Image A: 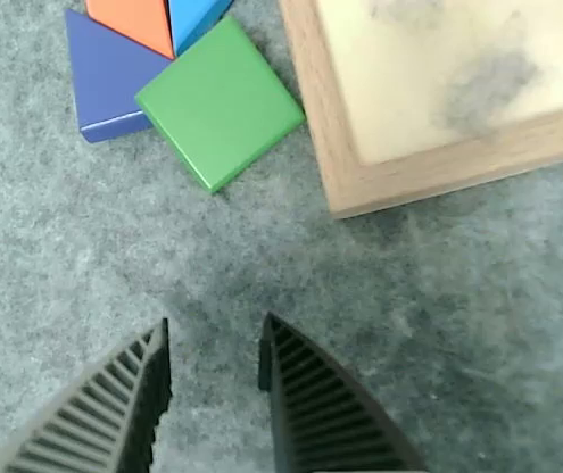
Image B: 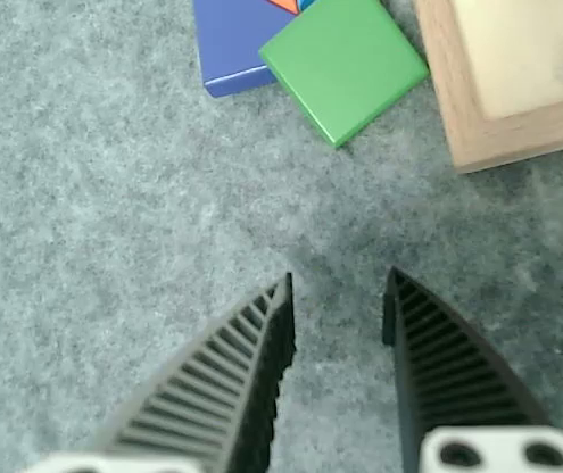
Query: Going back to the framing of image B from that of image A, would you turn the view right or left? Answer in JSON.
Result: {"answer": "left"}
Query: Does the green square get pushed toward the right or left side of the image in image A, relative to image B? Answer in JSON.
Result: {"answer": "left"}
